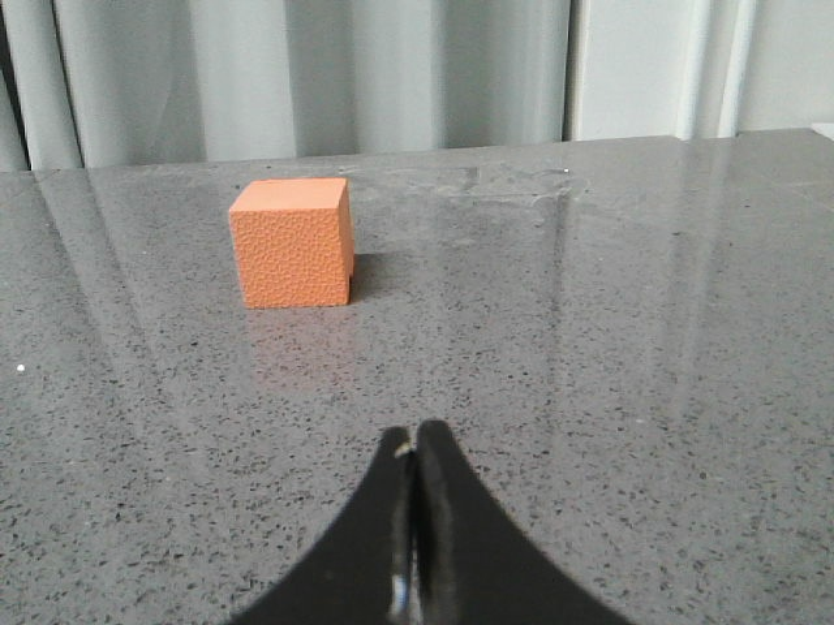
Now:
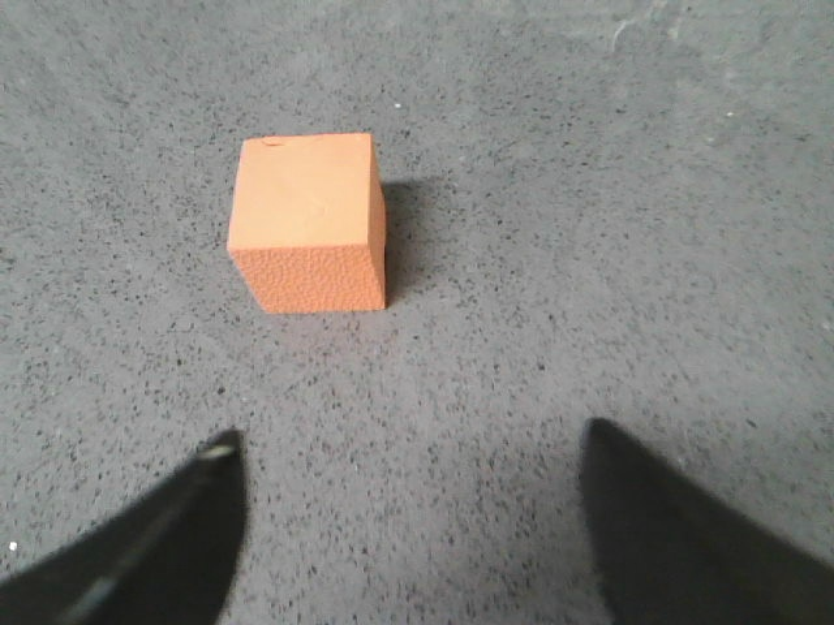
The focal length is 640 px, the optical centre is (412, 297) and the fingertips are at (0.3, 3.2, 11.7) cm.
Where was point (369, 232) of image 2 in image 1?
[339, 207]
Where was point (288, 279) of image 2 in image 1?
[270, 253]
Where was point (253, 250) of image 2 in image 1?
[248, 213]
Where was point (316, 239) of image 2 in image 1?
[298, 206]
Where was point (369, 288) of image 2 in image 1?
[335, 270]
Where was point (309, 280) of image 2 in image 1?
[287, 256]
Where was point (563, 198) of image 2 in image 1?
[496, 258]
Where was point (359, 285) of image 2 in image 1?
[327, 266]
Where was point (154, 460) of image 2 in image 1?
[122, 378]
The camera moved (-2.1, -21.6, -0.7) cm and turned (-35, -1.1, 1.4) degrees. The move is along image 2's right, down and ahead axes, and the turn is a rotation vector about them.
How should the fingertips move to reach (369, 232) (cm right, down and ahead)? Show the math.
Match in image 1: (339, 207)
Lens distortion: small
With the camera's turn undone = (339, 207) rotated by (35, 1.1, -1.4) degrees = (319, -296)
Parallax in y = -296 − 232 = -528 px
Pixels from centre = -296 − 297 = -593 px
Depth = (focal length × move down − pixels from centre × move ahead) ÷ parallax = (640 × (-21.6) − (-593) × (-0.7)) ÷ (-528) = (-13824 − 415.1) ÷ (-528) = -14239.1 ÷ (-528) = 27.0 cm
Right of the camera = (x − centre x) × depth ÷ focal length = (369 − 412) × 27.0 ÷ 640 = -1.8 cm
Down from the camera = (y − centre y) × depth ÷ focal length = (232 − 297) × 27.0 ÷ 640 = -2.7 cm
Offset = (right, down, depth) − fingertips = (-1.8, -2.7, 27.0) − (0.3, 3.2, 11.7) = (-2.1, -5.9, 15.3) cm
Would closing now pinch that exact spot? no
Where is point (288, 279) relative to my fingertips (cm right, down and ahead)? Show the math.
Match in image 1: (270, 253)
Lens distortion: small
With the camera's turn undone = (270, 253) rotated by (35, 1.1, -1.4) degrees = (238, -213)
Parallax in y = -213 − 279 = -492 px
Pixels from centre = -213 − 297 = -510 px
Depth = (focal length × move down − pixels from centre × move ahead) ÷ parallax = (640 × (-21.6) − (-510) × (-0.7)) ÷ (-492) = (-13824 − 357) ÷ (-492) = -14181 ÷ (-492) = 28.8 cm
Right of the camera = (x − centre x) × depth ÷ focal length = (288 − 412) × 28.8 ÷ 640 = -5.6 cm
Down from the camera = (y − centre y) × depth ÷ focal length = (279 − 297) × 28.8 ÷ 640 = -0.8 cm
Offset = (right, down, depth) − fingertips = (-5.6, -0.8, 28.8) − (0.3, 3.2, 11.7) = (-5.9, -4.0, 17.1) cm
Would closing now pinch that exact spot? no
